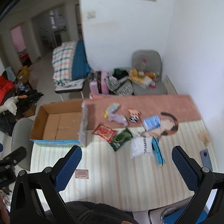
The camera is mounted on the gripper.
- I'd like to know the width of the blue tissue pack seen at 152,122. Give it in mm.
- 66 mm, roughly.
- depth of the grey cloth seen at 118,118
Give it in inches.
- The camera is 22.4 in from the grey cloth seen at 118,118.
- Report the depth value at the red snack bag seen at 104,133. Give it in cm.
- The depth is 54.5 cm.
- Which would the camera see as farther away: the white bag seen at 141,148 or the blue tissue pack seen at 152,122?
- The blue tissue pack is further.
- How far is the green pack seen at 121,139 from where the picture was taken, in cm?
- The depth is 51.3 cm.
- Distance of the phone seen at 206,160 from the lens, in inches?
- Maybe 17.7 in.
